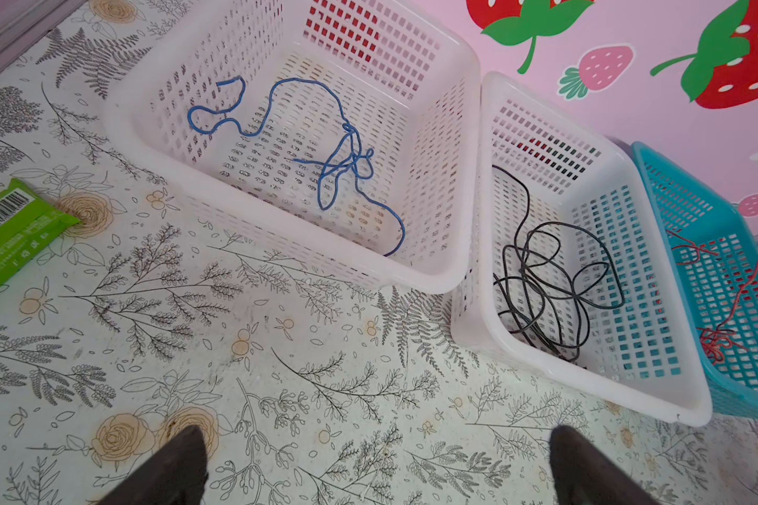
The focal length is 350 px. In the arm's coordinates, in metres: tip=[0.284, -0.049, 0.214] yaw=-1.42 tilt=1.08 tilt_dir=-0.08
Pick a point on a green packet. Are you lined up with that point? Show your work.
Green packet: pixel (13, 225)
Spot straight below the gripper: (260, 471)
Gap right in the picture ≈ -0.191 m
Gap up in the picture ≈ 0.135 m
Picture right, in the arm's axes = (cos(yaw), sin(yaw)) = (cos(-1.42), sin(-1.42)) = (0.150, -0.989)
Picture up, in the arm's axes = (-sin(yaw), cos(yaw)) = (0.989, 0.150)
Move = gap right · picture right + gap up · picture up = -0.191 · (0.150, -0.989) + 0.135 · (0.989, 0.150) = (0.105, 0.209) m
Goal = tip + move = (0.284, -0.049) + (0.105, 0.209) = (0.389, 0.160) m
Length of the move = √(0.105² + 0.209²) = 0.234 m
Lined up (within 0.02 m)? 0.234 ≥ 0.02, so no
